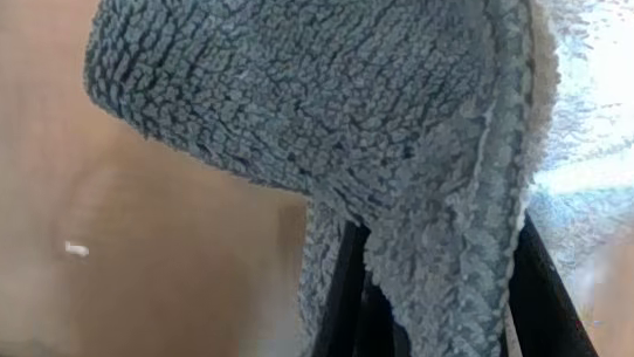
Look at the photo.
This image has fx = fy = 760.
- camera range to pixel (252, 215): 0.486 metres
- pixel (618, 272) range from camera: 0.475 metres
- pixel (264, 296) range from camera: 0.505 metres
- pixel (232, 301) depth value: 0.509 metres
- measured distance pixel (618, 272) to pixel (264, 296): 0.233 metres
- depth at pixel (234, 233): 0.491 metres
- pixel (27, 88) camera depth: 0.471 metres
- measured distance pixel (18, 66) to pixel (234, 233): 0.163 metres
